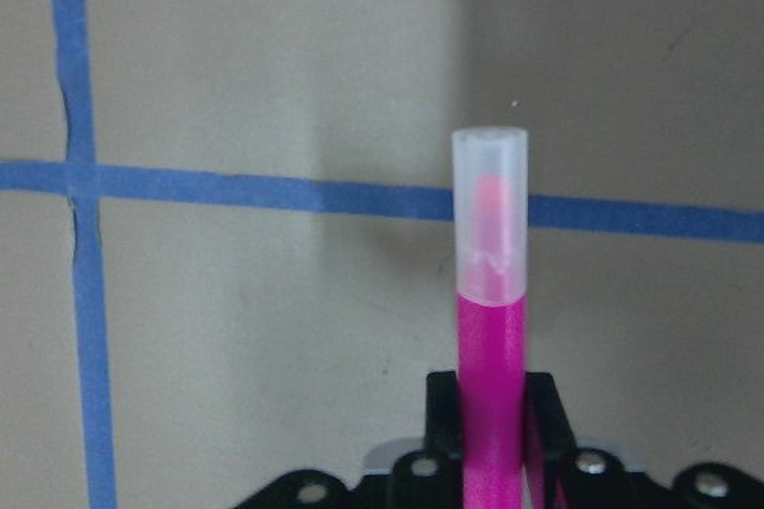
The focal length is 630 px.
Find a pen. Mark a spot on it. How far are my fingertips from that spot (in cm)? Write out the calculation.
Where the fingertips would meet: at (489, 412), depth ≈ 16.0 cm
Pen: at (489, 156), depth ≈ 13.4 cm
Forward = object depth - fingertip depth = 13.4 - 16.0 = -2.6 cm
Right of the fingertips ≈ -0.2 cm
Down from the fingertips ≈ -6.4 cm
Straight-line distance = √(forward² + right² + down²) = √((-2.6)² + (-0.2)² + (-6.4)²) = 6.9 cm
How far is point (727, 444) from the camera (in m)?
0.205
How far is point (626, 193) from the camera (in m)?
0.187
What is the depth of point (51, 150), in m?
0.189
